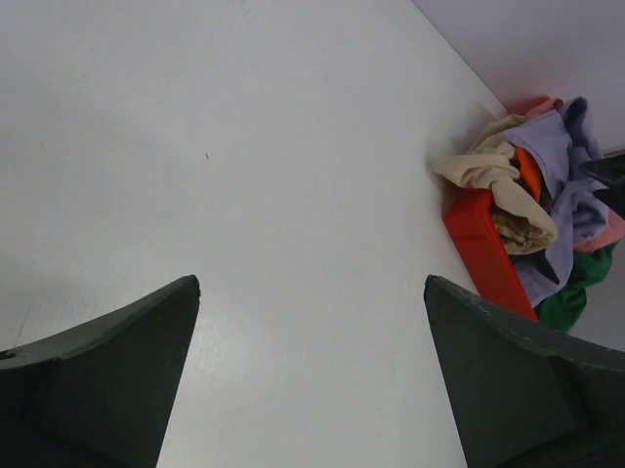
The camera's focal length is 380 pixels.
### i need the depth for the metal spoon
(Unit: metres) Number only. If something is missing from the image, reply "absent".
absent

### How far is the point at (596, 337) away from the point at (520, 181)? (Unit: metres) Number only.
0.455

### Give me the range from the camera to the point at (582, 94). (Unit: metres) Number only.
0.739

